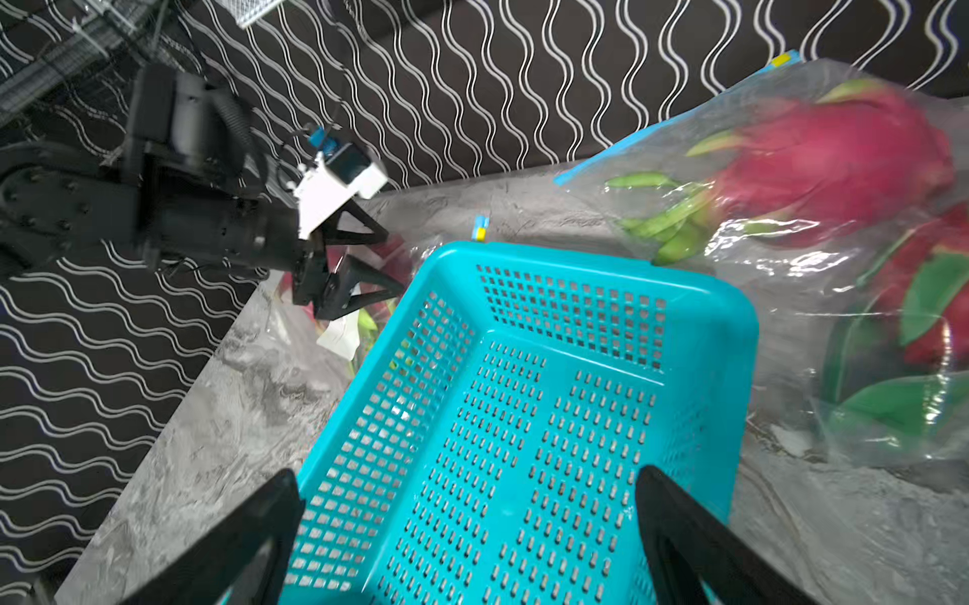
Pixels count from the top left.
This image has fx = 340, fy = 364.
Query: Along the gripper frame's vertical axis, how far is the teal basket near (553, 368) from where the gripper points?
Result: Down: 12.8 cm.
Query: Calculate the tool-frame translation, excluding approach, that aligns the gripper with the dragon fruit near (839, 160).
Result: Right: 26.4 cm; up: 6.1 cm.
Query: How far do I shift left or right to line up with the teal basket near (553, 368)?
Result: Right: 8.2 cm.
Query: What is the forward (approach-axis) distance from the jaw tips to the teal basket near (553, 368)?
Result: 21.7 cm.
